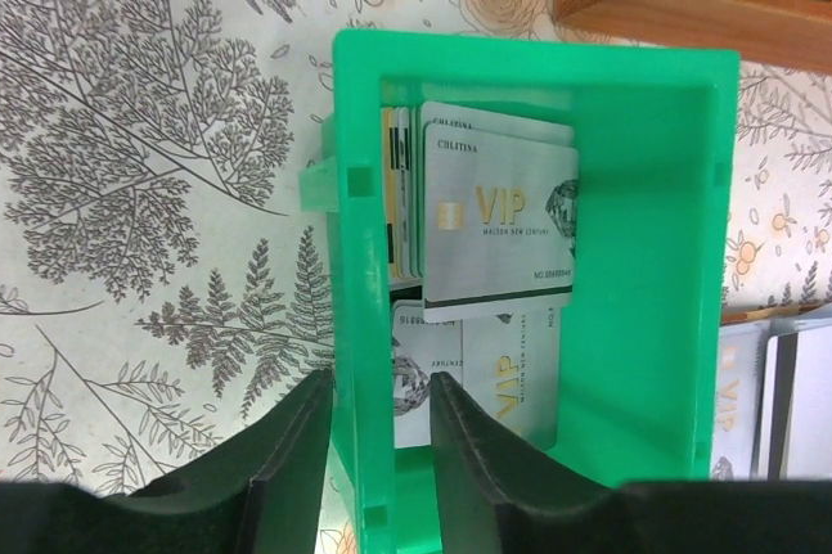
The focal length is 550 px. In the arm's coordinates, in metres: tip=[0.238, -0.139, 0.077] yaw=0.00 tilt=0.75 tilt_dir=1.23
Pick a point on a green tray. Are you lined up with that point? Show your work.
Green tray: pixel (653, 294)
Where the gripper would land if lowered vertically: (381, 384)
Gap right in the image ≈ 0.101 m
Gap up in the image ≈ 0.019 m
Image right, in the arm's axes = (cos(yaw), sin(yaw)) = (cos(0.00), sin(0.00)) = (1.000, 0.000)
Image up, in the arm's axes = (-sin(yaw), cos(yaw)) = (0.000, 1.000)
Move = gap right × image right + gap up × image up = 0.101 × (1.000, 0.000) + 0.019 × (0.000, 1.000) = (0.101, 0.019) m
Goal = tip + move = (0.238, -0.139) + (0.101, 0.019) = (0.339, -0.120) m
Length of the move = √(0.101² + 0.019²) = 0.103 m
Lined up (within 0.02 m)? 0.103 ≥ 0.02, so no
